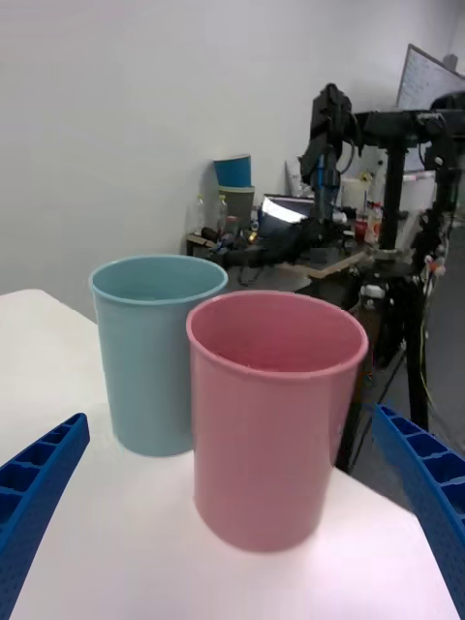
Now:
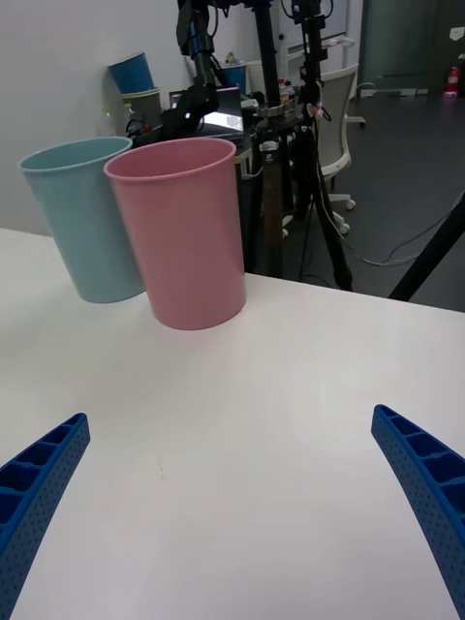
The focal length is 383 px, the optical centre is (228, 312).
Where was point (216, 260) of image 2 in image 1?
[303, 477]
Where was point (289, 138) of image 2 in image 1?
[395, 284]
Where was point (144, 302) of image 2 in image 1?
[188, 470]
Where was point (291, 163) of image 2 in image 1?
[390, 309]
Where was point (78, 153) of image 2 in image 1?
[162, 269]
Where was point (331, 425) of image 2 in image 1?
out of view
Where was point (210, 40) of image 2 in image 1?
[338, 176]
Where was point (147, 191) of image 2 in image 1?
[237, 381]
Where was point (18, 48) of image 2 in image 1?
[139, 134]
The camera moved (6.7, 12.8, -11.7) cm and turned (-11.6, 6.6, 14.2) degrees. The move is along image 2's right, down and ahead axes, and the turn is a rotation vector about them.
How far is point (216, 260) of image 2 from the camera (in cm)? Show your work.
Same point in image 1: (303, 477)
Lens distortion: small
Corrected for the turn = (303, 477) rotated by (11.6, -6.6, -14.2) degrees = (281, 374)
Parallax in y = 374 - 260 = 114 px
Pixels from centre = 374 - 312 = 62 px
Depth = (focal length × move down - pixels from centre × move ahead) / parallax = (383 × 12.8 - 62 × (-11.7)) / 114 = (4902.4 - (-725.4)) / 114 = 5627.8 / 114 = 49.4 cm
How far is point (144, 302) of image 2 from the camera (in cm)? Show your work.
Same point in image 1: (188, 470)
Lens distortion: small
Corrected for the turn = (188, 470) rotated by (11.6, -6.6, -14.2) degrees = (176, 397)
Parallax in y = 397 - 302 = 95 px
Pixels from centre = 397 - 312 = 85 px
Depth = (focal length × move down - pixels from centre × move ahead) / parallax = (383 × 12.8 - 85 × (-11.7)) / 95 = (4902.4 - (-994.5)) / 95 = 5896.9 / 95 = 62.1 cm
